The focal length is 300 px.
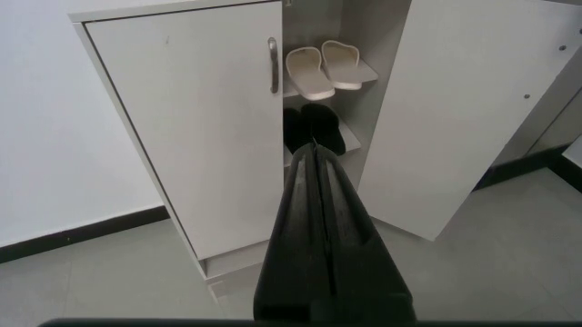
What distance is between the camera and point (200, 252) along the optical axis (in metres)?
0.78

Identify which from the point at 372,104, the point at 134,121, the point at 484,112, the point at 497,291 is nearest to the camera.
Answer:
the point at 134,121

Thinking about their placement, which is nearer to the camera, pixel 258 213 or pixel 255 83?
pixel 255 83

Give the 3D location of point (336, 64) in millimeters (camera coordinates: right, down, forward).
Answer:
(105, -225, 648)

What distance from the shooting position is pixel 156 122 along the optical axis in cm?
46.1

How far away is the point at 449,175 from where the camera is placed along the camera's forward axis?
687 mm

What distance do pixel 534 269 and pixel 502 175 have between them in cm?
38.3

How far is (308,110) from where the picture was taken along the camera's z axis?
2.834ft

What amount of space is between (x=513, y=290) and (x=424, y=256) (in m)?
0.29

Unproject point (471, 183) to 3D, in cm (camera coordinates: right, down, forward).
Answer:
(41.5, 3.8, 67.2)

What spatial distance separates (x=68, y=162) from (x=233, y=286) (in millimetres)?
573

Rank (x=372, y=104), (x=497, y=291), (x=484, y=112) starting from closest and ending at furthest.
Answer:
(x=484, y=112) < (x=372, y=104) < (x=497, y=291)

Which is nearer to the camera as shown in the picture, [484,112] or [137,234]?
[484,112]

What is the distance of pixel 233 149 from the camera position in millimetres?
564

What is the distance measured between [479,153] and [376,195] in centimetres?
28.8

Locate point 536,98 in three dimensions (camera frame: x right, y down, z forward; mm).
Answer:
(426, -118, 506)

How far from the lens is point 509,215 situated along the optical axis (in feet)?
3.68

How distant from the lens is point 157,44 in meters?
0.38

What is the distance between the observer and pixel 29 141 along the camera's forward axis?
71.5cm

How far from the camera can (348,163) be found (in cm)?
89.2

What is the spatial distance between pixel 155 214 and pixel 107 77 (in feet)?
2.39

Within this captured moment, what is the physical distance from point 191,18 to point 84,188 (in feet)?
2.35
